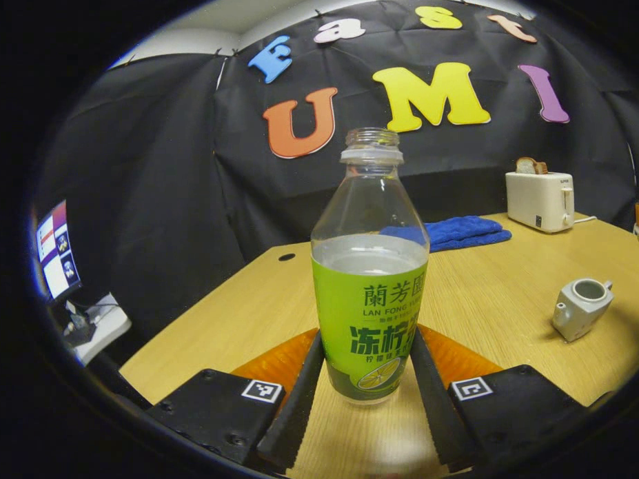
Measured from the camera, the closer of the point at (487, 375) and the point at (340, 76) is the point at (487, 375).
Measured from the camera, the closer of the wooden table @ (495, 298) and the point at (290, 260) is the wooden table @ (495, 298).
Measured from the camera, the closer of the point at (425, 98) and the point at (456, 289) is the point at (456, 289).
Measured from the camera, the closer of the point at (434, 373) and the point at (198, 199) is the point at (434, 373).
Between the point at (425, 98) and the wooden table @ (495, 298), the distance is 0.635 m.
